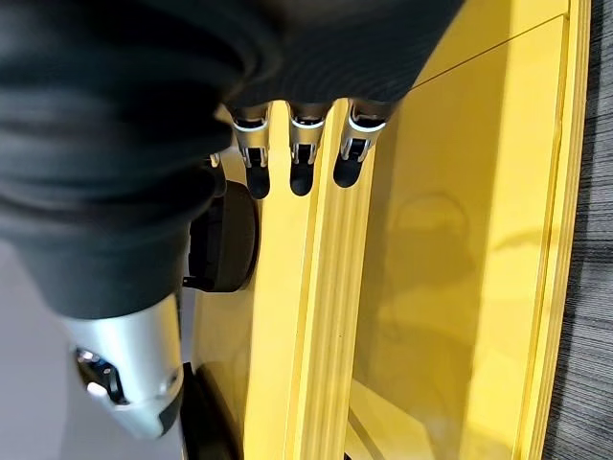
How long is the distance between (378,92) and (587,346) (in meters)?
0.529

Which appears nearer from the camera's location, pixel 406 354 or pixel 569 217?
pixel 569 217

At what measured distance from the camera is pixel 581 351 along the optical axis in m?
0.409

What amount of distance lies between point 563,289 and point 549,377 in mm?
116

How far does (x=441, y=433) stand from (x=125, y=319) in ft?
1.887

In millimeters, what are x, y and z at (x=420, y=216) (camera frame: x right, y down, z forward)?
(220, -49, 518)

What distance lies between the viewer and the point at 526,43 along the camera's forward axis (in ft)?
1.321

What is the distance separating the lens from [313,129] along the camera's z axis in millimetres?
128

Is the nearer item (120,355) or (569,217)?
(120,355)

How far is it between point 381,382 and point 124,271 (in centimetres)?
61.7

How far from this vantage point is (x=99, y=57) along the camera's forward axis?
0.038 m

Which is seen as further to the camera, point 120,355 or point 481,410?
point 481,410

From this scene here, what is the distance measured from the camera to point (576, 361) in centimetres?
41.3

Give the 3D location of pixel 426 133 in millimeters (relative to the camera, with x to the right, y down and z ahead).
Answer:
(228, -188, 514)

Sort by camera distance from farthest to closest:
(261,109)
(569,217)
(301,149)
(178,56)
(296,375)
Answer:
(569,217)
(296,375)
(301,149)
(261,109)
(178,56)

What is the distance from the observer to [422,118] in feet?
1.706

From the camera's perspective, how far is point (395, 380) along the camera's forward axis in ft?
1.833

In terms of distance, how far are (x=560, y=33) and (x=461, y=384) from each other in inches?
19.37

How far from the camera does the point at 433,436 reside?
49.8 cm

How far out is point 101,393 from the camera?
0.280 ft

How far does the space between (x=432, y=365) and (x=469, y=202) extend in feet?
0.879

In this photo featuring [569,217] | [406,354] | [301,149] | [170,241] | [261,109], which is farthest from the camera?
[406,354]

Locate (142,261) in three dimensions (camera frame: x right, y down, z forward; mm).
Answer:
(-31, 3, 63)
